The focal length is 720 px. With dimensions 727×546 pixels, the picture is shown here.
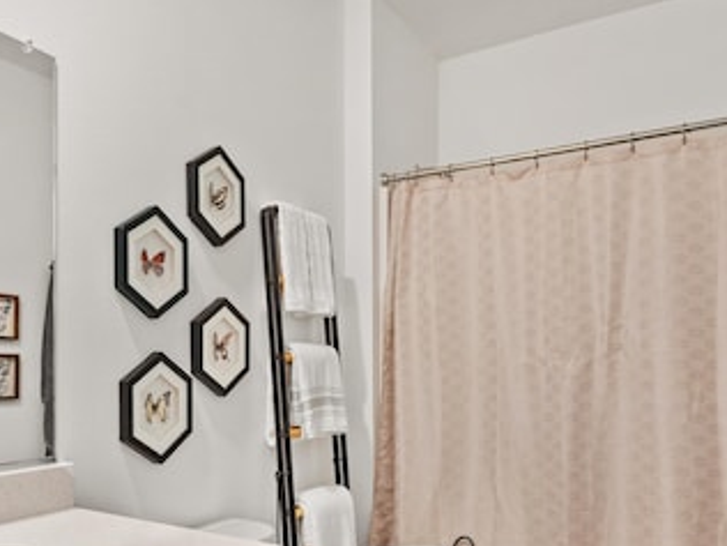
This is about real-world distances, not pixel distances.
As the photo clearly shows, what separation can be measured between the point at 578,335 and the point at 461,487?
645 mm

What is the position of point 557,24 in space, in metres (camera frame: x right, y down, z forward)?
(0.74, -0.97, 3.21)

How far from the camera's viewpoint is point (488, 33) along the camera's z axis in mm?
3243

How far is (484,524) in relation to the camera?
252 cm

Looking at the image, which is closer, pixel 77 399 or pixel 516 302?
pixel 77 399

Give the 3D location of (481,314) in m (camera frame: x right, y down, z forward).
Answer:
(0.39, 0.15, 2.63)

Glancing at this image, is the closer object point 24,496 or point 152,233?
point 24,496

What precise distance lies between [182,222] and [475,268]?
46.4 inches

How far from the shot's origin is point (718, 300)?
2.35 m

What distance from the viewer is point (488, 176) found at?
8.80 feet

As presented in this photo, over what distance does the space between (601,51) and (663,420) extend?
1.54m

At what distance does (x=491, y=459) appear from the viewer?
2.54 meters

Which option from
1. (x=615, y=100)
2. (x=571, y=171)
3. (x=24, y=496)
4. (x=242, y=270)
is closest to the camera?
(x=24, y=496)

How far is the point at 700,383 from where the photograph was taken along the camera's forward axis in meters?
2.34

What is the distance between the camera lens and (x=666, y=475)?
2.32m

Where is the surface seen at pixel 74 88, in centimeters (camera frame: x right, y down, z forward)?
(-62, -40, 151)

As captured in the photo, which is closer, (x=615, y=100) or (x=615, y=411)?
(x=615, y=411)

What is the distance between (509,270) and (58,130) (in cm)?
165

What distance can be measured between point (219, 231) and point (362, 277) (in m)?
0.86

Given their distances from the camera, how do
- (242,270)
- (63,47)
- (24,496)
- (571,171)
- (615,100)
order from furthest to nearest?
(615,100), (571,171), (242,270), (63,47), (24,496)

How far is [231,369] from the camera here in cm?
198

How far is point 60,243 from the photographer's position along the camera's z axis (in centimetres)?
143

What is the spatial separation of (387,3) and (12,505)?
7.72 ft
